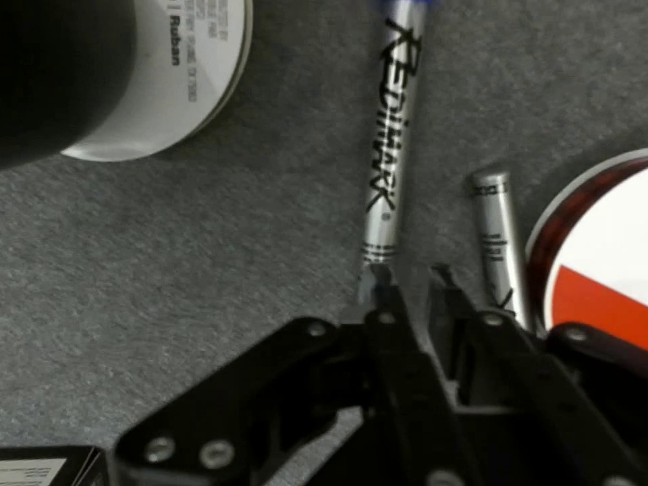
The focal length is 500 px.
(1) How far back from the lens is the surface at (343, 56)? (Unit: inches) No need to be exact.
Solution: The surface at (343, 56) sits about 7 inches away.
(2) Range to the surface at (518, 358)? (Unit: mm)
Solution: The surface at (518, 358) sits about 103 millimetres away.
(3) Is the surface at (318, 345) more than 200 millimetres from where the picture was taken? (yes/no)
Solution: no
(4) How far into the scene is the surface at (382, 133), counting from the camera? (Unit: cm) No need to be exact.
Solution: Maybe 18 centimetres.
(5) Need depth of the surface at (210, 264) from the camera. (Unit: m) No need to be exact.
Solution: Estimated at 0.21 metres.
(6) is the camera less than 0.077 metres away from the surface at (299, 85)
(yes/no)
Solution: no
